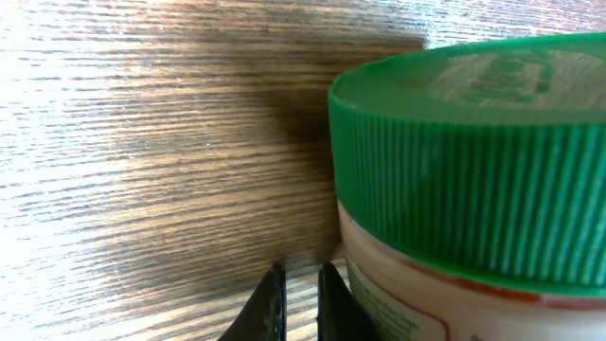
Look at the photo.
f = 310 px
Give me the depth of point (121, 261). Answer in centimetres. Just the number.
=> 7.7
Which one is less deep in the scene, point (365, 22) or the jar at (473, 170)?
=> jar at (473, 170)
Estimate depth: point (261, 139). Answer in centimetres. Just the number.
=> 8.0
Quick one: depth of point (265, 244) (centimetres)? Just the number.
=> 9.2
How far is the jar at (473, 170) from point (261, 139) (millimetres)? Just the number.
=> 51
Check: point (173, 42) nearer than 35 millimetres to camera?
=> no
